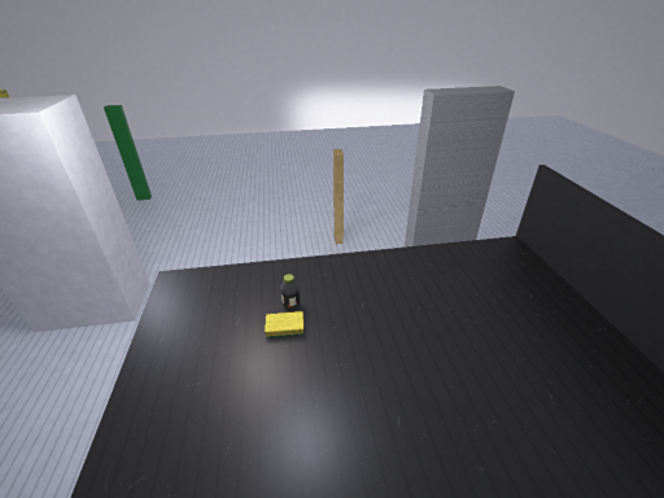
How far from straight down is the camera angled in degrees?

55

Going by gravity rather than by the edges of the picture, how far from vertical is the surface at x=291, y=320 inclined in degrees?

90

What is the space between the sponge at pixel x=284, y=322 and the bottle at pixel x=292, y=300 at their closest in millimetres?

32

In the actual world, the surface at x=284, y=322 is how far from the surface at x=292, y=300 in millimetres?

79

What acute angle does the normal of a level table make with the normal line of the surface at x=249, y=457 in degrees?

0

